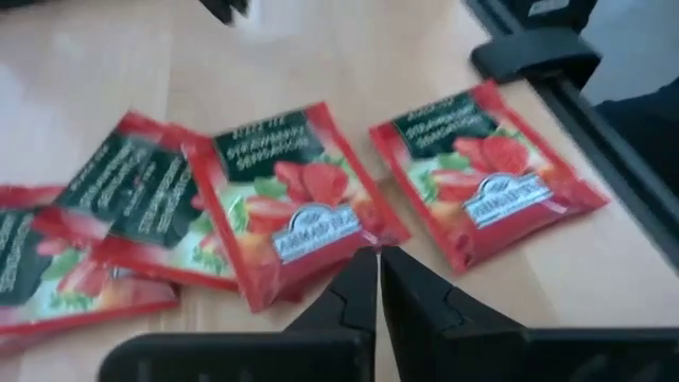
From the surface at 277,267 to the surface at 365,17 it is 17.2 cm.
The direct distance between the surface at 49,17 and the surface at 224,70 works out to 19.4 cm.
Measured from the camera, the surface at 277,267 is 12.1 cm away.
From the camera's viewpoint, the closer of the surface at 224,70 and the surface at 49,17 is the surface at 224,70.
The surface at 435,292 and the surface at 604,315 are 7.8 cm apart.
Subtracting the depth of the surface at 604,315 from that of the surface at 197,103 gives 8.3 cm.
